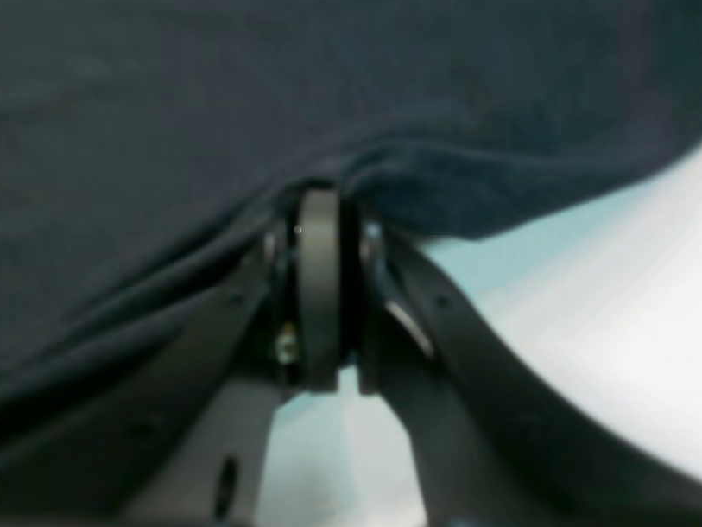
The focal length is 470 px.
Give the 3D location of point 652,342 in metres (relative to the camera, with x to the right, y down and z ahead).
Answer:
(0.097, 0.026, 0.154)

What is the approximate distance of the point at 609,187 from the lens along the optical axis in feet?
0.52

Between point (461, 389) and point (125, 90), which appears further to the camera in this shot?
point (125, 90)

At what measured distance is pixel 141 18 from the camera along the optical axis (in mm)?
221

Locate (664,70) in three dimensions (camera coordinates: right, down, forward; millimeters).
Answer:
(107, -66, 163)

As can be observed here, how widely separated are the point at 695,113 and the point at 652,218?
0.04 m

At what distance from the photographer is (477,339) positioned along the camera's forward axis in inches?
2.91

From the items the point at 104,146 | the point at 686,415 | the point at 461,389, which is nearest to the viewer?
the point at 461,389

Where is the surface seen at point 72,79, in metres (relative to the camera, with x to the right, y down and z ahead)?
(-0.130, -0.086, 0.217)

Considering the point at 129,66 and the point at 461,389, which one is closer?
the point at 461,389

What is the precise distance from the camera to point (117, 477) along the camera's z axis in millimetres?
48

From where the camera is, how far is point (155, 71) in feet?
0.70

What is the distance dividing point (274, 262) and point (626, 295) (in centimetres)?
12.4

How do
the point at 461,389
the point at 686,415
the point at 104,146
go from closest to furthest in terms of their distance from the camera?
the point at 461,389 → the point at 686,415 → the point at 104,146

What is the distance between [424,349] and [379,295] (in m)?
0.02

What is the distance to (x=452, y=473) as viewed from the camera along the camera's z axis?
0.227ft

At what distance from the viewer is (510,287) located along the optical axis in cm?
16.0

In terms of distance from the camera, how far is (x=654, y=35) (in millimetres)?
167

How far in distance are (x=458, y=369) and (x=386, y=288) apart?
0.084ft

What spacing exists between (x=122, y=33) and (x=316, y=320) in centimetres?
20.0

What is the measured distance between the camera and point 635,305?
157mm
